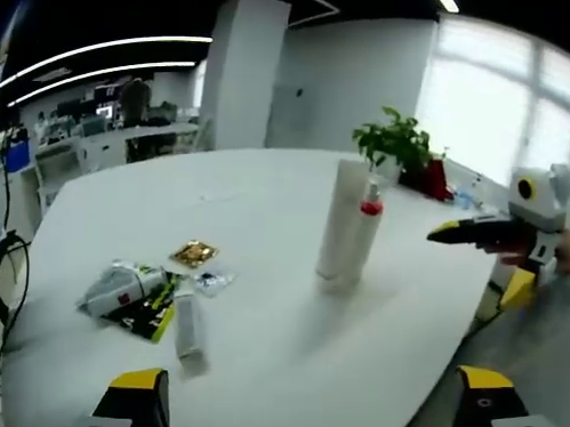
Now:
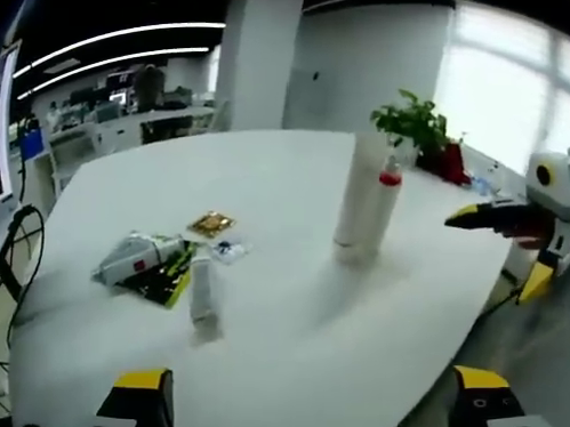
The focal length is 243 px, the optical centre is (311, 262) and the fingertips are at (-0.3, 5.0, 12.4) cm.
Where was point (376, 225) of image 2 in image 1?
[357, 254]
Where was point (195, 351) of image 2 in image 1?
[184, 383]
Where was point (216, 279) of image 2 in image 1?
[200, 313]
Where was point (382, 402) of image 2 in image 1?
[369, 426]
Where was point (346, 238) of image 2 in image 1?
[328, 269]
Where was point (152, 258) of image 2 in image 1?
[136, 292]
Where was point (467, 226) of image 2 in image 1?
[449, 241]
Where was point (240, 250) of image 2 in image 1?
[222, 281]
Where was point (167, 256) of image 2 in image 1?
[150, 289]
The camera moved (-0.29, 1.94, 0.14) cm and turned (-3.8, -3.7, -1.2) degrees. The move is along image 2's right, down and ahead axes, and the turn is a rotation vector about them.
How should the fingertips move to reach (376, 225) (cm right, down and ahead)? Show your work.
Match in image 1: (357, 254)
Lens distortion: small
Corrected for the turn = (357, 254) rotated by (3.8, 3.7, 1.2) degrees = (374, 239)
Parallax in y = 239 - 225 = 14 px
Pixels from centre = 239 - 262 = -23 px
Depth = (focal length · move down - pixels from centre · move ahead) / parallax = (243 · 1.94 - (-23) · 0.14) / 14 = (471.42 - (-3.22)) / 14 = 474.64 / 14 = 33.9 cm
Right of the camera ≈ 9.4 cm
Down from the camera ≈ -5.4 cm
Offset = (right, down, depth) - fingertips = (9.4, -5.4, 33.9) - (-0.3, 5.0, 12.4) = (9.7, -10.4, 21.5) cm
Between the fingers? no
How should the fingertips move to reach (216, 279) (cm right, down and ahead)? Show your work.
Match in image 1: (200, 313)
Lens distortion: too large to triangulate
Estimated depth ≈ 28.9 cm
Right of the camera ≈ -12.0 cm
Down from the camera ≈ 2.1 cm
Offset = (right, down, depth) - fingertips = (-12.0, 2.1, 28.9) - (-0.3, 5.0, 12.4) = (-11.7, -2.9, 16.5) cm
Between the fingers? no
